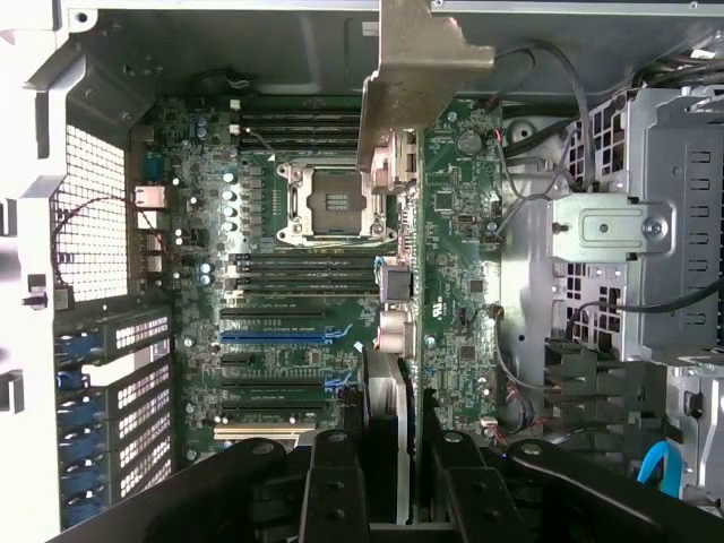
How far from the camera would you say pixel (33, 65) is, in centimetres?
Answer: I'd say 23.4 centimetres.
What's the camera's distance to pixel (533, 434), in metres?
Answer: The depth is 0.395 metres.
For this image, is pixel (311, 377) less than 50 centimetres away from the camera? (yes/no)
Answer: Yes.
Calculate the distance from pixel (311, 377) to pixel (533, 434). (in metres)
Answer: 0.204 metres
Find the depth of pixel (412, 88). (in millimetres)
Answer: It's 102 millimetres away.
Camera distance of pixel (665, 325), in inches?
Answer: It's 12.4 inches away.
